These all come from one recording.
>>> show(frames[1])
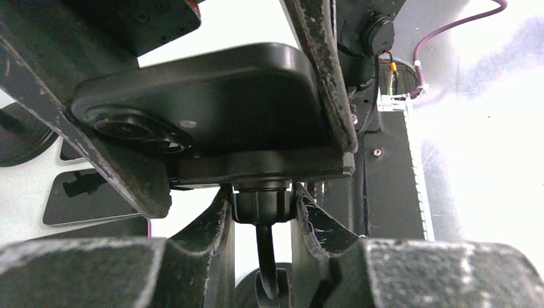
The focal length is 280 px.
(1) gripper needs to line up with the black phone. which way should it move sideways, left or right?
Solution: left
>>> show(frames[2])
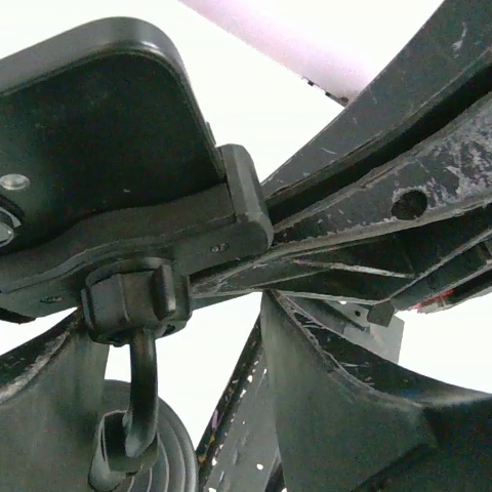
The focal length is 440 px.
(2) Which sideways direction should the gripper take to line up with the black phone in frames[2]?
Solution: left
